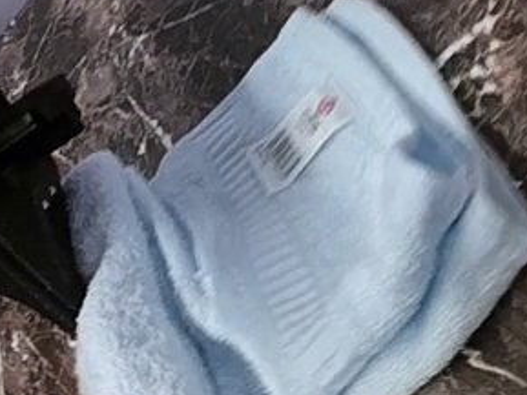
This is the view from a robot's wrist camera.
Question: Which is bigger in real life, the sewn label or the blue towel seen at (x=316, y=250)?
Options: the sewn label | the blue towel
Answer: the blue towel

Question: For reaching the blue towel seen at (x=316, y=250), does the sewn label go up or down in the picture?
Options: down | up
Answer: down

